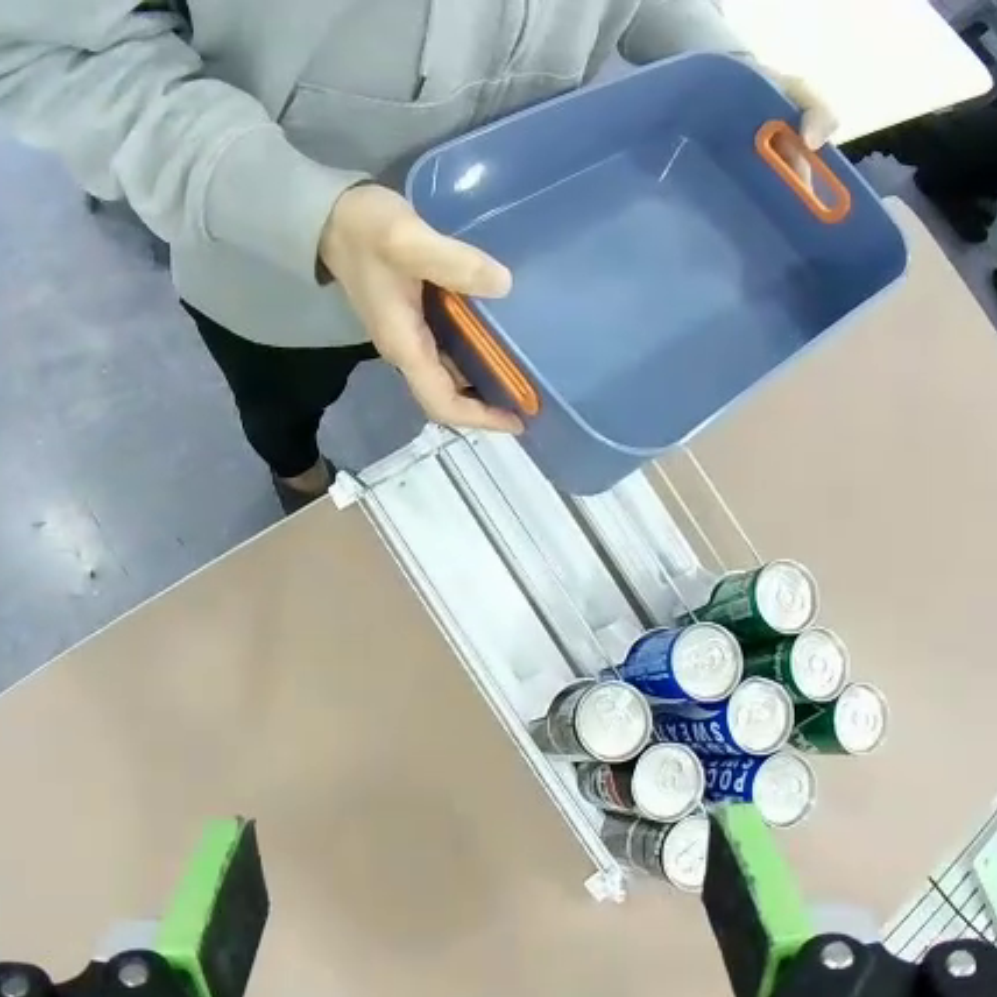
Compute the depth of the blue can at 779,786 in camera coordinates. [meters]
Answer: 0.520 meters.
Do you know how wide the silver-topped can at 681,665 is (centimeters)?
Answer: 4.5 centimeters.
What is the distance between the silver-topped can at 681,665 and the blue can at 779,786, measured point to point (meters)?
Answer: 0.108 meters.
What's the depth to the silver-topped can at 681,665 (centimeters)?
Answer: 52.3 centimeters.
